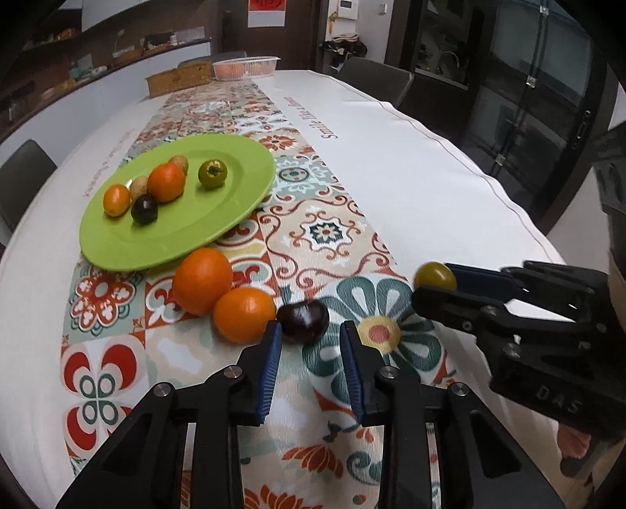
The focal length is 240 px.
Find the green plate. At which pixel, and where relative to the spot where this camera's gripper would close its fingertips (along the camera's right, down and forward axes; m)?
(243, 195), offset (-0.056, -0.094, 0.060)

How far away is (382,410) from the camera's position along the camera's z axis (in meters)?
0.065

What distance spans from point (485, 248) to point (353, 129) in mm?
270

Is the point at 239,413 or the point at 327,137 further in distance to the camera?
the point at 327,137

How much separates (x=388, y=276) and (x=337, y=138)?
0.785 feet

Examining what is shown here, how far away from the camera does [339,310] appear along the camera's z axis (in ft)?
0.499

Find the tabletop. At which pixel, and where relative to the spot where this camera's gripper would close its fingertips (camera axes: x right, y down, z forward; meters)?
[411,156], offset (0.148, -0.195, 0.173)

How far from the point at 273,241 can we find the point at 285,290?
0.146 ft

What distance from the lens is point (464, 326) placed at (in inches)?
3.59

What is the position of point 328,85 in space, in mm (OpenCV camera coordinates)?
(56, -563, 594)

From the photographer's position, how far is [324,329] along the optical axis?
0.131 metres

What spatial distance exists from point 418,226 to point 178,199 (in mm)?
232

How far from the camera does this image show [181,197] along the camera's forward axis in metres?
0.206

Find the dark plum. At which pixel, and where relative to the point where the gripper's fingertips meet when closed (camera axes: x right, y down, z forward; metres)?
(303, 319), offset (-0.003, -0.007, -0.006)

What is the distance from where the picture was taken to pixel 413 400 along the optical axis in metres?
0.061

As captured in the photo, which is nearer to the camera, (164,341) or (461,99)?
(164,341)

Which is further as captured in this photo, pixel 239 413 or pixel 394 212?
pixel 394 212

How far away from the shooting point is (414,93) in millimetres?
1484

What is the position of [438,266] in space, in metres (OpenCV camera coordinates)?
(0.074, 0.000, 0.125)

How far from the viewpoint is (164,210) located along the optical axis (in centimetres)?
19.4
